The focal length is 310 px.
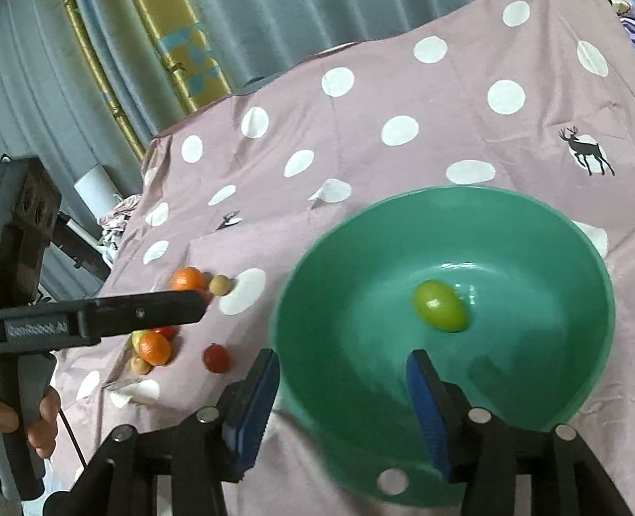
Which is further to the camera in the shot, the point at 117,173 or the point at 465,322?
the point at 117,173

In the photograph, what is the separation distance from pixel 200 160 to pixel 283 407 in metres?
0.671

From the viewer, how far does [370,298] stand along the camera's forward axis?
0.259 m

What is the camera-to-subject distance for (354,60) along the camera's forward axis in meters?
0.536

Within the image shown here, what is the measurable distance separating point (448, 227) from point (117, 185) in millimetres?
1489

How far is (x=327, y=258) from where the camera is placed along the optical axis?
238 millimetres

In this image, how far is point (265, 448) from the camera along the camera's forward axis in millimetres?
171

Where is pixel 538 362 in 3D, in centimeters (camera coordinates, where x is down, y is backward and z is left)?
(6.9, -15.6, -14.7)

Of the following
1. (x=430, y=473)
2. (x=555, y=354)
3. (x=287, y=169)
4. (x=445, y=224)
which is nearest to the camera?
(x=430, y=473)

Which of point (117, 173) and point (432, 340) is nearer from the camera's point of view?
point (432, 340)

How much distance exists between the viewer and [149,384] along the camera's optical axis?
30.8 centimetres

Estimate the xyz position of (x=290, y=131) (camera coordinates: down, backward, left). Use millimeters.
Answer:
(-270, -610, 61)

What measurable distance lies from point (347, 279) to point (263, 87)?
1.829 ft

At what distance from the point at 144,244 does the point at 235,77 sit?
2.274 ft

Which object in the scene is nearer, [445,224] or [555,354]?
[555,354]

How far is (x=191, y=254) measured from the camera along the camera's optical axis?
0.461 meters

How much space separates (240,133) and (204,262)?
35.1 centimetres

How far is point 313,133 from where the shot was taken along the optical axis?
1.915ft

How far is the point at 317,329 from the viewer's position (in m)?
0.224

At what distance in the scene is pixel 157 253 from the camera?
0.574 metres

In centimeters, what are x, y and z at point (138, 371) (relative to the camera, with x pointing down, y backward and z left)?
(13.7, -31.9, 23.2)

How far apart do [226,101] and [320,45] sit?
453 millimetres

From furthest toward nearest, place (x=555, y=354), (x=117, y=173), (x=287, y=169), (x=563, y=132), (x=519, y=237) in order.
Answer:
1. (x=117, y=173)
2. (x=287, y=169)
3. (x=563, y=132)
4. (x=519, y=237)
5. (x=555, y=354)
